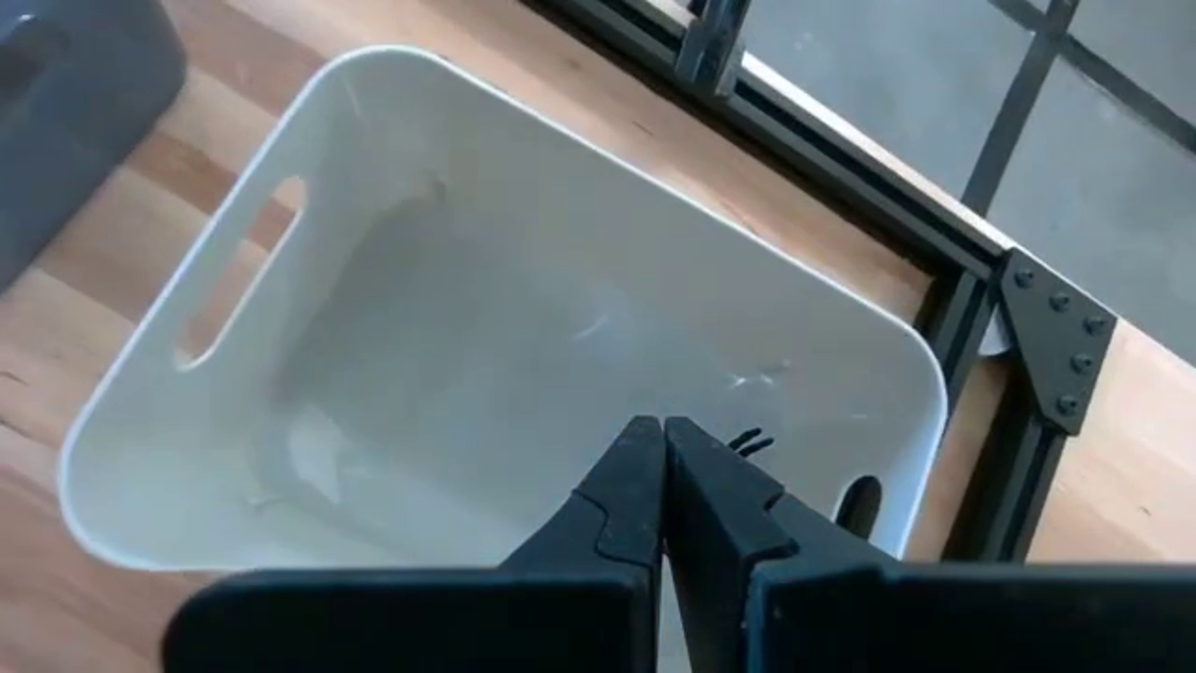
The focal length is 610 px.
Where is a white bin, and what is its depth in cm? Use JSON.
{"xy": [505, 300], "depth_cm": 23.3}
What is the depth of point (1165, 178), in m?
1.55
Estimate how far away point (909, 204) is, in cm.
27.4
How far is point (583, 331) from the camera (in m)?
0.24
